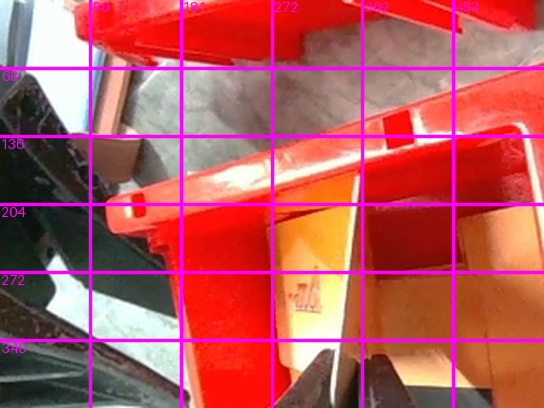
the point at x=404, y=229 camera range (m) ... 0.224
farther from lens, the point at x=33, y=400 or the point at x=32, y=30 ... point at x=32, y=30
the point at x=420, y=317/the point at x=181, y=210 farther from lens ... point at x=420, y=317
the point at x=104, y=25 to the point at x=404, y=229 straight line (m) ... 0.108
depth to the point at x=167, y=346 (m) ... 0.326
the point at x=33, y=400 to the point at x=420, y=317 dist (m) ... 0.153
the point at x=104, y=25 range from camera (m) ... 0.203
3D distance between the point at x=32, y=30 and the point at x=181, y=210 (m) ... 0.219
